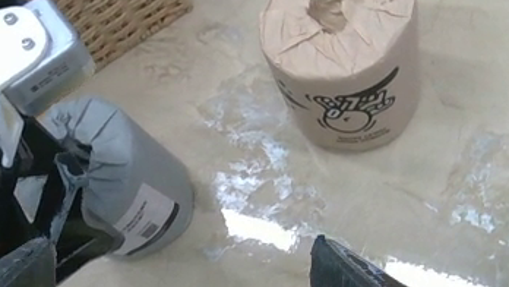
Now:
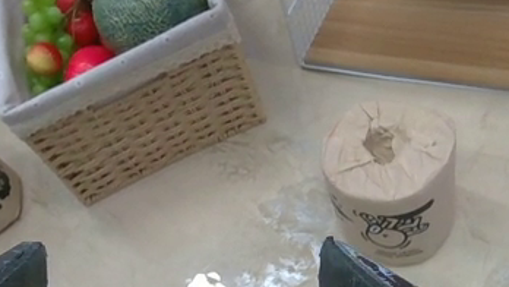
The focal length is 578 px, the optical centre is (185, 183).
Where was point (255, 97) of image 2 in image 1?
out of view
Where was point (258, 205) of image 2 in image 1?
[197, 108]
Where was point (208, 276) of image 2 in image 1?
hidden
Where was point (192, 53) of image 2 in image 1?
out of view
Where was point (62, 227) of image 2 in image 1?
out of view
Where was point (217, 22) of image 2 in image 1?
out of view
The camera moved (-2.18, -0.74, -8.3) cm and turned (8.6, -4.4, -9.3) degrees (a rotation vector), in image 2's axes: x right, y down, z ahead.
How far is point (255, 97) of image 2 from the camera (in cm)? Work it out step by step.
Same point in image 1: out of view, so can't triangulate
Estimated depth ~ 64.2 cm
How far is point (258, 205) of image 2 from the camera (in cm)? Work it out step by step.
Same point in image 1: (197, 108)
Lens distortion: small
With the camera's turn undone = (197, 108) rotated by (-8.6, 4.4, 9.3) degrees = (246, 201)
Parallax in x = 246 - 258 = -12 px
Pixels from centre = 246 - 185 = 61 px
Depth = (focal length * move right - pixels from centre * move ahead) / parallax = (578 * (-2.18) - 61 * (-8.3)) / (-12) = (-1260.04 - (-506.3)) / (-12) = -753.74 / (-12) = 62.8 cm
